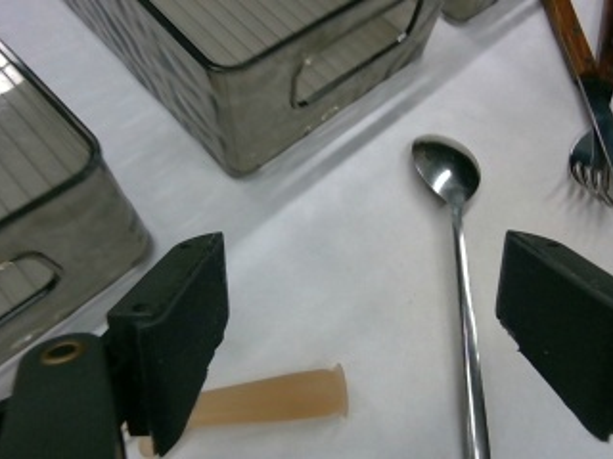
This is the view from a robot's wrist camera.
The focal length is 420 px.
What distance separates the spot at <612, 280> from the camera? Tell me briefly. Answer: The camera sees the spot at <612, 280> at a depth of 2.8 inches.
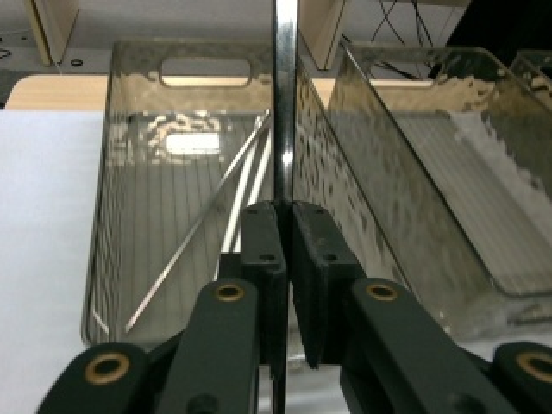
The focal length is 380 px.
What distance separates the thin metal chopstick seen at <283, 104> from the camera? Tell me briefly. Answer: The camera sees the thin metal chopstick seen at <283, 104> at a depth of 4.0 inches.
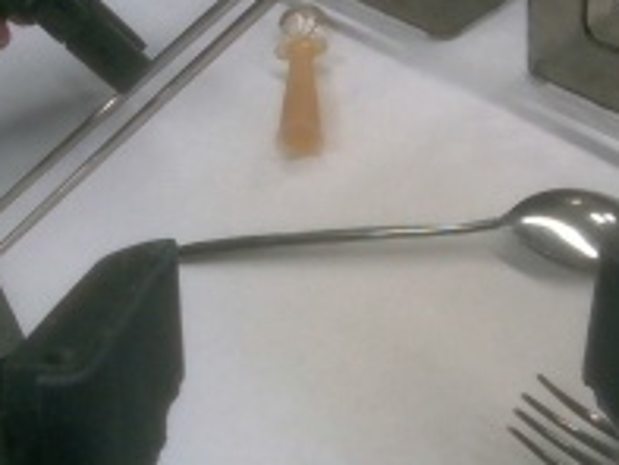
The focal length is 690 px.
What distance separates the fork seen at <582, 454> from the camera? Tell me briefly. Answer: The camera sees the fork seen at <582, 454> at a depth of 7.4 inches.
